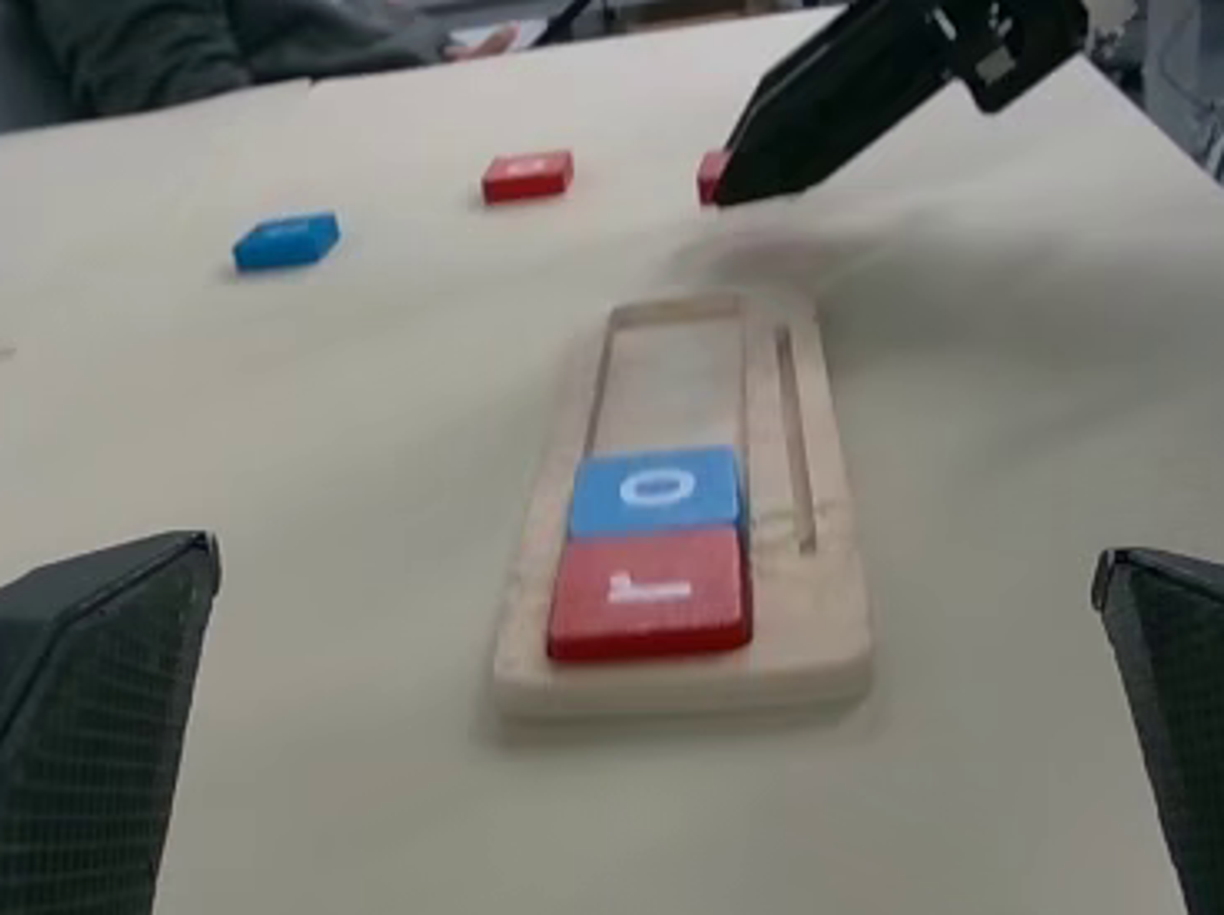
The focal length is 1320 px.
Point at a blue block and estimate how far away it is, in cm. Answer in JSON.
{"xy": [628, 495], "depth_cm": 23.3}
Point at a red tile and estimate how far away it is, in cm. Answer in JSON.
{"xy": [635, 598], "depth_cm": 20.5}
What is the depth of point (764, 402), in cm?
26.7
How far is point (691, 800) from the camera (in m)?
0.18
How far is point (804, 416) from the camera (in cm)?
25.9
